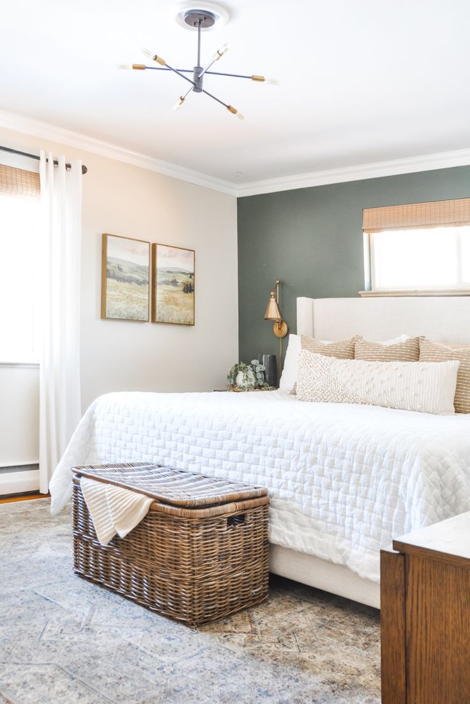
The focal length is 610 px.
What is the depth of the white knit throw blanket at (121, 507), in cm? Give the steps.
Endpoints: (84, 502), (153, 502)
Actual size ≈ 25.9 cm
Size in pixels = 153 - 84 = 69 px
Distance from the camera = focal length × actual size / size in pixels = 610 × 25.9 / 69 = 229.0 cm
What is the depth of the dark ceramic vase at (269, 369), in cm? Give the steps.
Endpoints: (267, 354), (270, 387)
Actual size ≈ 28.7 cm
Size in pixels = √((270 - 267)² + (387 - 354)²) = 33 px
Distance from the camera = focal length × actual size / size in pixels = 610 × 28.7 / 33 = 530.5 cm
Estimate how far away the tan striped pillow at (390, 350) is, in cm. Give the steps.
Endpoints: (354, 351), (419, 349)
Actual size ≈ 37.8 cm
Size in pixels = √((419 - 354)² + (351 - 349)²) = 65 px
Distance from the camera = focal length × actual size / size in pixels = 610 × 37.8 / 65 = 354.7 cm
